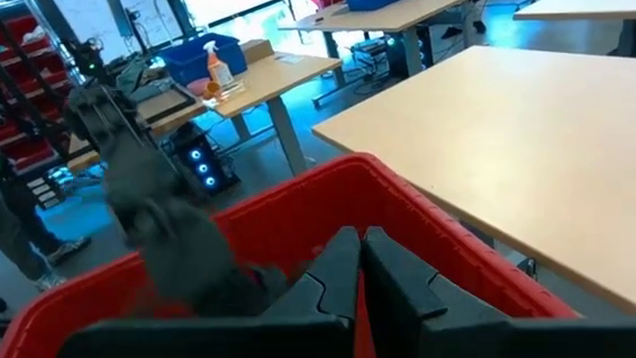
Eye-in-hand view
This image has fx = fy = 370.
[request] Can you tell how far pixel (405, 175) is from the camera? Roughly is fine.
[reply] approximately 814 mm
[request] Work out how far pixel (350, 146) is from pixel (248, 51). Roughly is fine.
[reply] approximately 1887 mm
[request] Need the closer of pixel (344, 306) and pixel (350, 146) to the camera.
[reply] pixel (344, 306)
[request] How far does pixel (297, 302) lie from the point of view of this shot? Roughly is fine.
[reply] approximately 63 mm
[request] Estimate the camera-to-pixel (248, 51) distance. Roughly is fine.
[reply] approximately 2600 mm
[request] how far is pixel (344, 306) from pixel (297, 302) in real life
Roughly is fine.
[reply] approximately 8 mm
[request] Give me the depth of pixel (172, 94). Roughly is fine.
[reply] approximately 2436 mm
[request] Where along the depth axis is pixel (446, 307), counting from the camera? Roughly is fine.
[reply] approximately 60 mm
